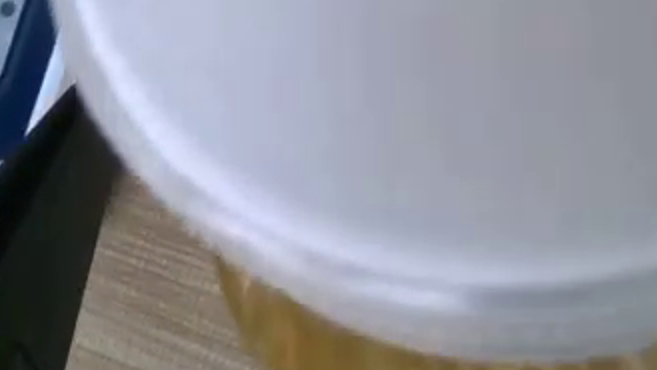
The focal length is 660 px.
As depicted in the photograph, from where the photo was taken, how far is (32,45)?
14.5cm

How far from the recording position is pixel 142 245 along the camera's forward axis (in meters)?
0.199

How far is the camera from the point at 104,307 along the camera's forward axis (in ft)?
0.649

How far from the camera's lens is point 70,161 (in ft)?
0.313

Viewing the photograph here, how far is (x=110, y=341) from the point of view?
19.7cm
